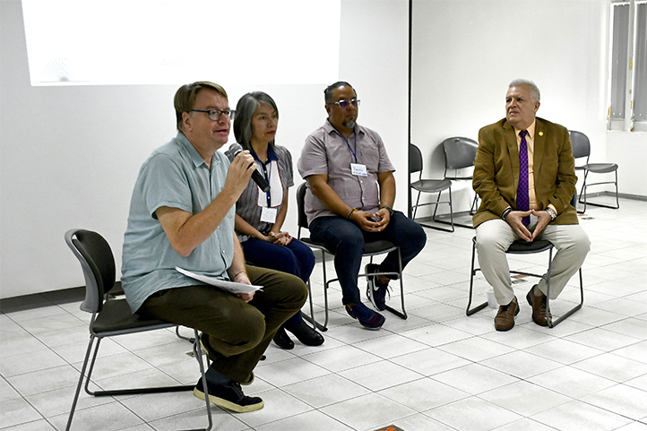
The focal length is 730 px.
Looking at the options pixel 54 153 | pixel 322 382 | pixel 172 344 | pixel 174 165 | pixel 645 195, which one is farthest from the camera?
pixel 645 195

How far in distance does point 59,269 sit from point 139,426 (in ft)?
6.88

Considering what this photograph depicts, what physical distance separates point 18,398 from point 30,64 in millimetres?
2121

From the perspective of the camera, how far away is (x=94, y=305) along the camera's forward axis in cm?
263

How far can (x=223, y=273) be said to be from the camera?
9.22 ft

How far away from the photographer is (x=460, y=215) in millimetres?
7527

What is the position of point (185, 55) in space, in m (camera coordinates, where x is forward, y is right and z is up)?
(4.83, -0.91, 1.06)

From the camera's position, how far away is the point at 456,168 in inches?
282

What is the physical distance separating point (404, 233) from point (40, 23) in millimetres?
2478

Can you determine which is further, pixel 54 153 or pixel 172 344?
pixel 54 153

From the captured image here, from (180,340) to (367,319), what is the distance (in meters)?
0.99

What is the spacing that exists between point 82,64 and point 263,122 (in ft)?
5.08

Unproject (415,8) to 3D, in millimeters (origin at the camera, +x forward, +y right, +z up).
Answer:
(6867, 864, 1947)

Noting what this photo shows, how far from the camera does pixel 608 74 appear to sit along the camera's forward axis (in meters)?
8.65

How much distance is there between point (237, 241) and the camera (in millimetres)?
3031

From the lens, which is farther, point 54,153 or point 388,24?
point 388,24

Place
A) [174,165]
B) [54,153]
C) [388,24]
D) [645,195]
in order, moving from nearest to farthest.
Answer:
[174,165] < [54,153] < [388,24] < [645,195]

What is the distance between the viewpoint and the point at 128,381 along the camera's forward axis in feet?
10.6

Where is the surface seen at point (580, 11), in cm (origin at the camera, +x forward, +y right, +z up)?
(820, 288, 230)

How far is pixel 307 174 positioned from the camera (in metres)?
3.99

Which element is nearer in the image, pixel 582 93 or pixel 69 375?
pixel 69 375

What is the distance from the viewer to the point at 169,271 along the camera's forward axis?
8.55 ft

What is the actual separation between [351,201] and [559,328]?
1304 mm
